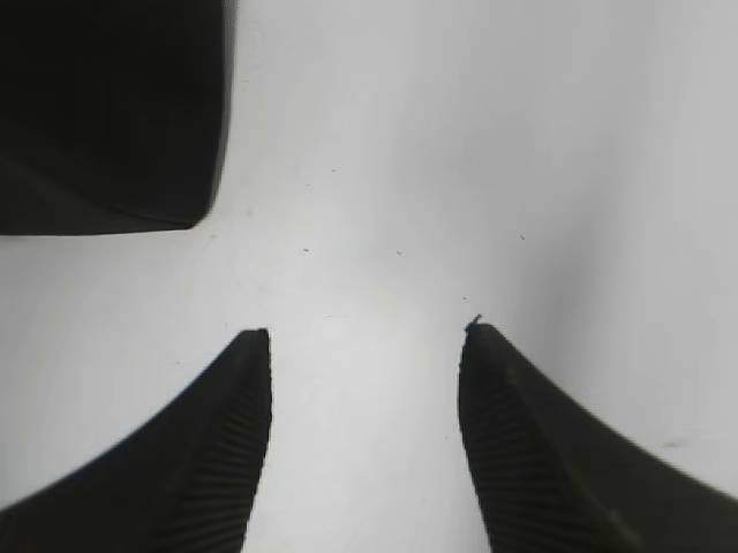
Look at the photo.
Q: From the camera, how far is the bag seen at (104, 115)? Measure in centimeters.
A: 23.5 centimeters
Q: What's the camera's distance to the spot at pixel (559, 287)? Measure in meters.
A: 0.320 meters
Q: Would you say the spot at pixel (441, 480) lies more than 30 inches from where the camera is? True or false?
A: false
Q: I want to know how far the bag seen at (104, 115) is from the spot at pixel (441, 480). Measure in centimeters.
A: 26.5 centimeters
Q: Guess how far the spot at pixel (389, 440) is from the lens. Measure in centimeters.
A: 33.8 centimeters
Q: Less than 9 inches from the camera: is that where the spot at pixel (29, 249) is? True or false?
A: false
